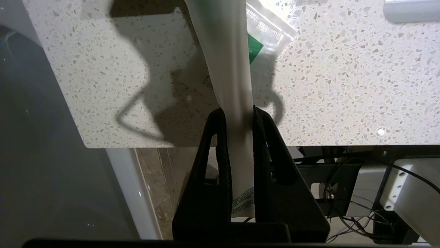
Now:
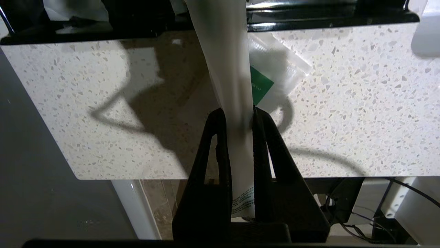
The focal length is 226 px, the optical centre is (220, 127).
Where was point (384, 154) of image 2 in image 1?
[369, 121]
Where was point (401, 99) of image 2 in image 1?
[380, 63]
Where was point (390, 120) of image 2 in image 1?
[372, 84]
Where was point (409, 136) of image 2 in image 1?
[391, 102]
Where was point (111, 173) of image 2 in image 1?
[117, 141]
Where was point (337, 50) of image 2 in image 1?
[318, 16]
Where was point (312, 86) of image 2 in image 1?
[298, 51]
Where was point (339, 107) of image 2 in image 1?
[324, 71]
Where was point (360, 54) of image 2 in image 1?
[339, 19]
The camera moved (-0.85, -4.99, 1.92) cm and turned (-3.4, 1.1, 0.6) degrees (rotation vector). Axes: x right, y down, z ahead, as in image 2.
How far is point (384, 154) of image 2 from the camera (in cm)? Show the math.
Same point in image 1: (369, 121)
Lens distortion: small
Without the rotation = (369, 121) rotated by (3.4, -1.1, -0.6) degrees = (363, 106)
Disparity in y = 106 - 154 = -48 px
Pixels from centre = 106 - 127 = -21 px
Depth = (focal length × move down - pixels from centre × move ahead) / disparity = (226 × (-4.99) - (-21) × 1.92) / (-48) = (-1127.74 - (-40.32)) / (-48) = -1087.42 / (-48) = 22.7 cm
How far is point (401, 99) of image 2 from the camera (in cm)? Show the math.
Same point in image 1: (380, 63)
Lens distortion: small
Without the rotation = (380, 63) rotated by (3.4, -1.1, -0.6) degrees = (376, 48)
Disparity in y = 48 - 99 = -51 px
Pixels from centre = 48 - 127 = -79 px
Depth = (focal length × move down - pixels from centre × move ahead) / disparity = (226 × (-4.99) - (-79) × 1.92) / (-51) = (-1127.74 - (-151.68)) / (-51) = -976.06 / (-51) = 19.1 cm
